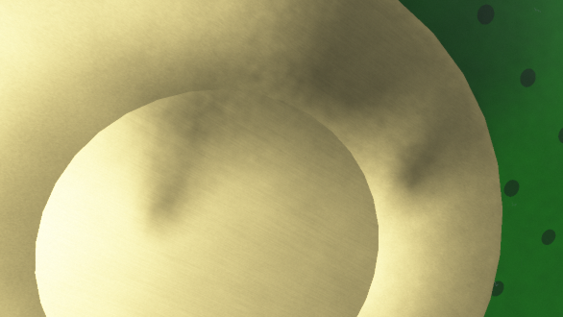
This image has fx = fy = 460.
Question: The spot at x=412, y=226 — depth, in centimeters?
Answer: 18 cm.

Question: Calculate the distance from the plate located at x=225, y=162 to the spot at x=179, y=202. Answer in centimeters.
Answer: 2 cm.

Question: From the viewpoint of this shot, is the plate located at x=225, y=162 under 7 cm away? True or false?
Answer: False.

